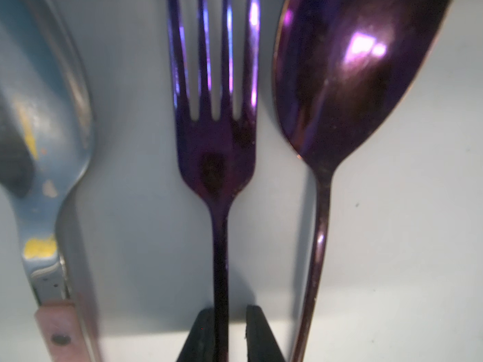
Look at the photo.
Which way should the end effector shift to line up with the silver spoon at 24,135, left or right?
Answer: left
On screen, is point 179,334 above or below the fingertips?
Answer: below
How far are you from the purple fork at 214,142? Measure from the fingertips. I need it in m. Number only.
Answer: 0.064
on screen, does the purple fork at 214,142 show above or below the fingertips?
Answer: above
